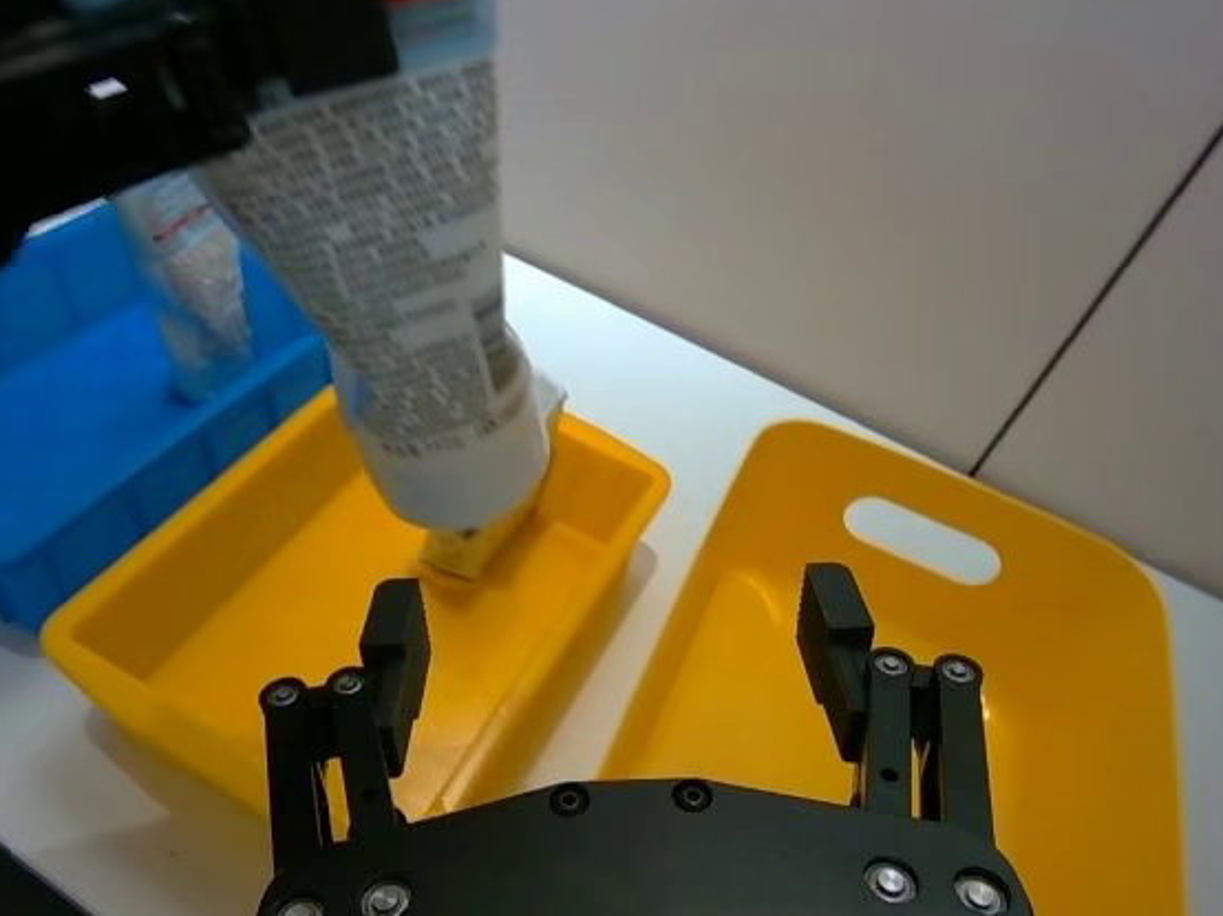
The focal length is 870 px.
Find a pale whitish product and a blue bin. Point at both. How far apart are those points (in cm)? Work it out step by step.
Pale whitish product: at (186, 248), depth ≈ 43.1 cm
Blue bin: at (34, 438), depth ≈ 49.1 cm
Difference in the image plane ≈ 14.6 cm
Depth difference = 49.1 − 43.1 = 6.0 cm
Straight-line distance = √(difference in the image plane² + depth difference²) = √(14.6² + 6.0²) = 15.8 cm
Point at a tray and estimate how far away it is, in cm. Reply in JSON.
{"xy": [1069, 641], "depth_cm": 43.9}
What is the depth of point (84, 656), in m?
0.34
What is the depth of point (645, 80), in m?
0.54
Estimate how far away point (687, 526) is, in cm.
53.0
